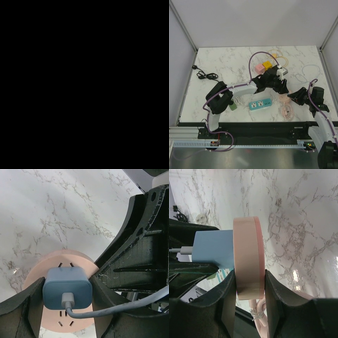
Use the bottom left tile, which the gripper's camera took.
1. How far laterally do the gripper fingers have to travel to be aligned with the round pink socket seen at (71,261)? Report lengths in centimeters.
0.4 cm right
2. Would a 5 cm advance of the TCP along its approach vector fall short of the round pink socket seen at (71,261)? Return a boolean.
false
